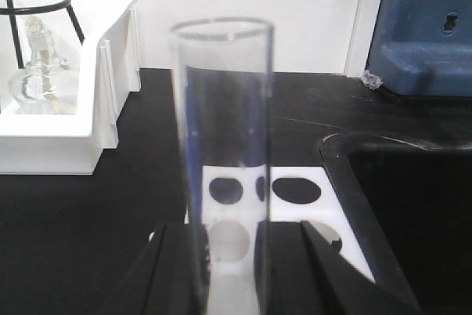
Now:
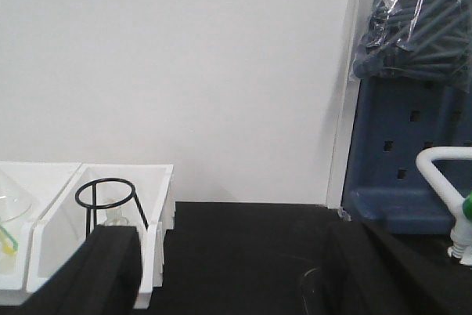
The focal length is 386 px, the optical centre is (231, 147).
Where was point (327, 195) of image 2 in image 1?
[346, 62]
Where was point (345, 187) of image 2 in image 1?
[373, 45]
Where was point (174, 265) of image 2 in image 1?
[137, 128]
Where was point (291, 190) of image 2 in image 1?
[299, 54]
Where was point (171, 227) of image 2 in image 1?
[136, 89]
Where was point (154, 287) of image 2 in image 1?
[104, 148]
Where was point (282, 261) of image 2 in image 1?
[290, 126]
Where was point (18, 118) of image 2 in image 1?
out of view
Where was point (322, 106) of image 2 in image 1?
out of view
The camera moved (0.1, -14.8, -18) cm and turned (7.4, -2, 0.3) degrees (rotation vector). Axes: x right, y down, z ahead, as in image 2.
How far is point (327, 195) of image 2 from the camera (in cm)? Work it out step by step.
In image 1: (346, 62)
Lens distortion: small
Without the rotation = (346, 62) rotated by (-7.4, 2, -0.3) degrees = (358, 112)
Shift in y = 112 - 195 = -83 px
Pixels from centre = 112 - 147 = -35 px
Depth = (focal length * move down - pixels from centre * move ahead) / shift = (386 * (-14.8) - (-35) * (-18)) / (-83) = (-5712.8 - 630) / (-83) = -6342.8 / (-83) = 76.4 cm
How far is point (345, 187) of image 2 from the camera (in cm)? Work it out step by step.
In image 1: (373, 45)
Lens distortion: small
Without the rotation = (373, 45) rotated by (-7.4, 2, -0.3) degrees = (384, 95)
Shift in y = 95 - 187 = -92 px
Pixels from centre = 95 - 147 = -52 px
Depth = (focal length * move down - pixels from centre * move ahead) / shift = (386 * (-14.8) - (-52) * (-18)) / (-92) = (-5712.8 - 936) / (-92) = -6648.8 / (-92) = 72.3 cm
